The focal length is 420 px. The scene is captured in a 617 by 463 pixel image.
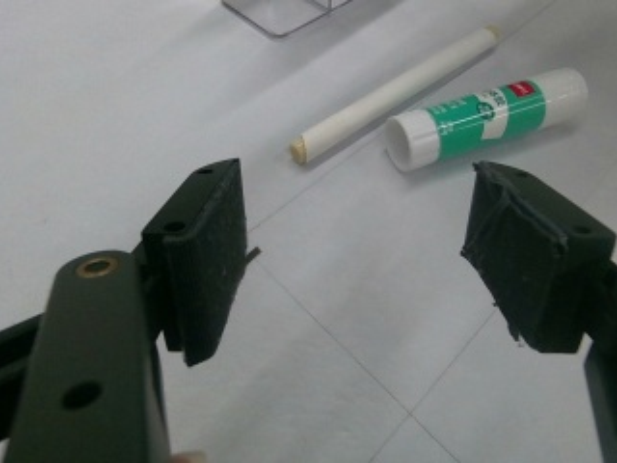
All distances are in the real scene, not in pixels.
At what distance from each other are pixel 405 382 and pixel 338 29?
0.204m

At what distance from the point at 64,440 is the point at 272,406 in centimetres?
9.9

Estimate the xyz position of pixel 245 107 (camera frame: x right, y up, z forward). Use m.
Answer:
(-0.032, 0.064, 0.216)

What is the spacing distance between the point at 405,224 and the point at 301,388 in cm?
7.9

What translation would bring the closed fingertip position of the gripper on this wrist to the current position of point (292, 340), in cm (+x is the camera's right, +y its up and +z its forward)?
(-1.6, -4.4, 4.5)

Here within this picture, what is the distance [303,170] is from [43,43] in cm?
17.5

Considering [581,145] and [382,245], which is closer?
[382,245]

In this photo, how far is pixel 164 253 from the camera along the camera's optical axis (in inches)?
3.12

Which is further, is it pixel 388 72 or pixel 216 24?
pixel 216 24

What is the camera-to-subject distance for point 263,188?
0.618 ft

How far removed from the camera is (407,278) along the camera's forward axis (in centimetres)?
16.4

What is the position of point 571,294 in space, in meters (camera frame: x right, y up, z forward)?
(0.048, -0.011, 0.073)

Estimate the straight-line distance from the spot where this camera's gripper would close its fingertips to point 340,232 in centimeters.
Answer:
6.9

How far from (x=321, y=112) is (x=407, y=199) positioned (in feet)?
0.218

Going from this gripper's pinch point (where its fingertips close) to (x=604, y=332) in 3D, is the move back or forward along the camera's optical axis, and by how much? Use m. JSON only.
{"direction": "back", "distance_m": 0.038}

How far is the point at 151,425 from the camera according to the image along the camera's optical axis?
0.173ft

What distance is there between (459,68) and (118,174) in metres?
0.187

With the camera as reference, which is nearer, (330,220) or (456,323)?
(456,323)

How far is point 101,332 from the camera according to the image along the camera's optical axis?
0.064m

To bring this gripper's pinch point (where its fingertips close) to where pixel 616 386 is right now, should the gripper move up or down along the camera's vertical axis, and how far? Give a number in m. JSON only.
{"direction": "down", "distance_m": 0.030}

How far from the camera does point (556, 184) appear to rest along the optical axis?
188 mm

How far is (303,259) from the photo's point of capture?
16.9 centimetres

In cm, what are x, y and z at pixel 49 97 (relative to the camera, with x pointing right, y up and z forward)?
(-13.2, 6.9, 22.0)

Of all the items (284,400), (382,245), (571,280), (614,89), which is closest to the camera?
(571,280)

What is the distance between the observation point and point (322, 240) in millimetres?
174

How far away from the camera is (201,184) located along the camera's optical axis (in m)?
0.099

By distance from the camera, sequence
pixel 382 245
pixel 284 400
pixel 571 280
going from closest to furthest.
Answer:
1. pixel 571 280
2. pixel 284 400
3. pixel 382 245
